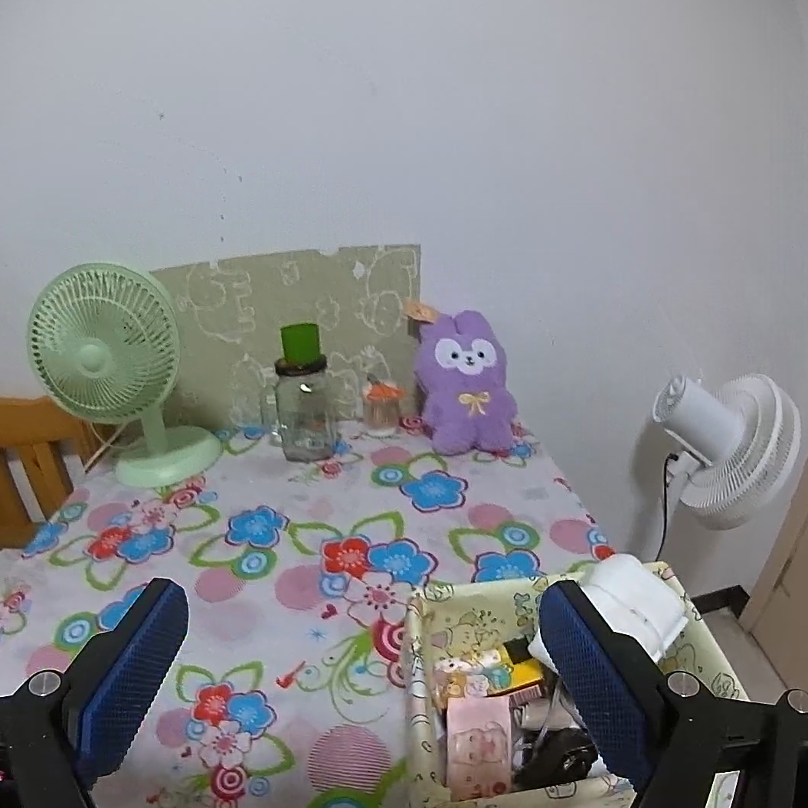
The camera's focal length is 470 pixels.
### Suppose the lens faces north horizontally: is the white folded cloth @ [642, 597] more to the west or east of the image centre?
East

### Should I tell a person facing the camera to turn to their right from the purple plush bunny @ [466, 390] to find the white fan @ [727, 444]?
No

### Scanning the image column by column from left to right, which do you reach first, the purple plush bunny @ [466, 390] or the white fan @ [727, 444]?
The purple plush bunny

